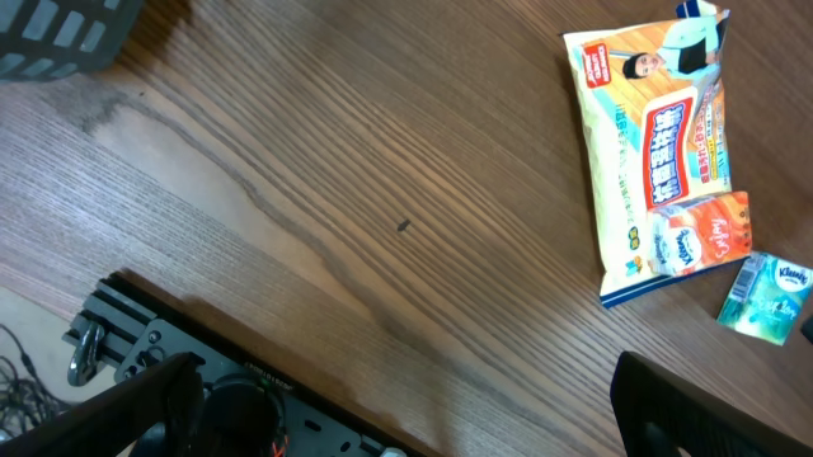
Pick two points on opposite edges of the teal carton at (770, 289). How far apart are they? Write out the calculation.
True span: about 7.1 cm
Edges: (749, 334), (784, 261)
Span in the image = sqrt((784 - 749)^2 + (334 - 261)^2) = 81 px
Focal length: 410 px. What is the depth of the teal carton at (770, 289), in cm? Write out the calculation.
Distance = focal length * true span / span in the image = 410 * 7.1 / 81 = 35.9 cm
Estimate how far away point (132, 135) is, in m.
0.314
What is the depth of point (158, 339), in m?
0.324
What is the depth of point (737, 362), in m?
0.401
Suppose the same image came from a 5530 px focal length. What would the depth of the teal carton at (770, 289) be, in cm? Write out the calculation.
Distance = focal length * true span / span in the image = 5530 * 7.1 / 81 = 484.7 cm
